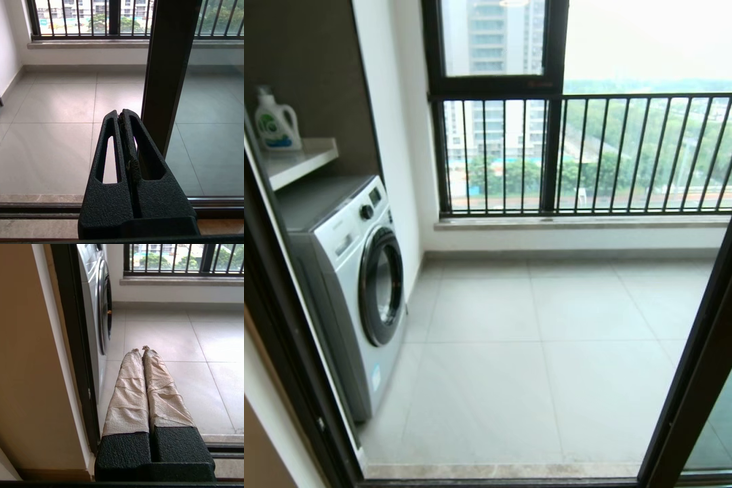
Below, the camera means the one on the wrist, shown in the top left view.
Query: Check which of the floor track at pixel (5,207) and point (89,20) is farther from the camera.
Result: Point (89,20)
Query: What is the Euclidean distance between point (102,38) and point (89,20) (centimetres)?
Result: 21.9 cm
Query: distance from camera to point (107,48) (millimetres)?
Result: 2134 mm
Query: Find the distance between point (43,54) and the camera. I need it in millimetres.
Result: 2123 mm
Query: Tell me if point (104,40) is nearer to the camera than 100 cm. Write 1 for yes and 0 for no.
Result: 0
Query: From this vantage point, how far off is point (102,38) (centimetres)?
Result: 221.6 cm
